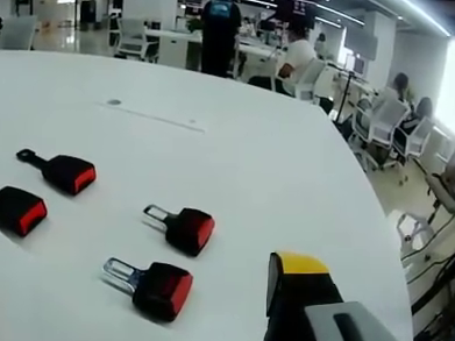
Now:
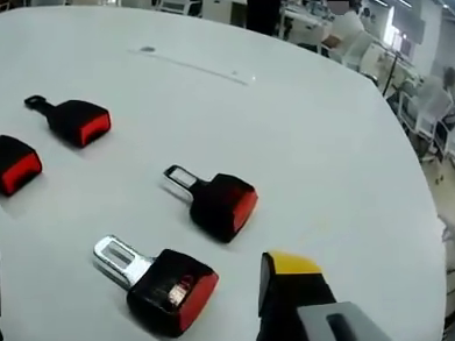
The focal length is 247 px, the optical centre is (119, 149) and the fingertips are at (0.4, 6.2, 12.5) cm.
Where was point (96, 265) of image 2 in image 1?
[104, 281]
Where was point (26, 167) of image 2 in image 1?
[36, 213]
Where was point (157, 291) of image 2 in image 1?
[153, 290]
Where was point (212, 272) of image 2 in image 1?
[188, 274]
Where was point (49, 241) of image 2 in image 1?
[63, 267]
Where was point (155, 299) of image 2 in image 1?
[153, 294]
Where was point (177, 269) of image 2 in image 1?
[164, 273]
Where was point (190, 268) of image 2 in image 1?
[173, 272]
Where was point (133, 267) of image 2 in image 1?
[132, 278]
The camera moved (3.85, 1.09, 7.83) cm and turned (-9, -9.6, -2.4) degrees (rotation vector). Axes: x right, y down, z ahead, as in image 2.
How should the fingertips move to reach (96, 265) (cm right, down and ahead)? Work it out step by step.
In image 1: (104, 281)
Lens distortion: significant, but it mostly cancels in the depth
Without the rotation = (104, 281) rotated by (9, 9.6, 2.4) degrees = (141, 235)
Shift in x = 141 − 96 = 45 px
Pixels from centre = 141 − 119 = 22 px
Depth = (focal length × move right − pixels from centre × move ahead) / shift = (247 × 3.85 − 22 × 7.83) / 45 = (950.95 − 172.26) / 45 = 778.69 / 45 = 17.3 cm
Right of the camera ≈ -1.8 cm
Down from the camera ≈ 8.9 cm
From the fingertips = (right, down, depth) − fingertips = (-1.8, 8.9, 17.3) − (0.4, 6.2, 12.5) = (-2.2, 2.7, 4.8) cm
Would closing now pinch that exact spot? no
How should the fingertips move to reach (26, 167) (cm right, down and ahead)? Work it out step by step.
In image 1: (36, 213)
Lens distortion: small
Without the rotation = (36, 213) rotated by (9, 9.6, 2.4) degrees = (80, 169)
Shift in x = 80 − 26 = 54 px
Pixels from centre = 80 − 119 = -39 px
Depth = (focal length × move right − pixels from centre × move ahead) / shift = (247 × 3.85 − (-39) × 7.83) / 54 = (950.95 − (-305.37)) / 54 = 1256.32 / 54 = 23.3 cm
Right of the camera ≈ -9.2 cm
Down from the camera ≈ 1.8 cm
From the fingertips = (right, down, depth) − fingertips = (-9.2, 1.8, 23.3) − (0.4, 6.2, 12.5) = (-9.6, -4.4, 10.8) cm
Would closing now pinch that exact spot? no
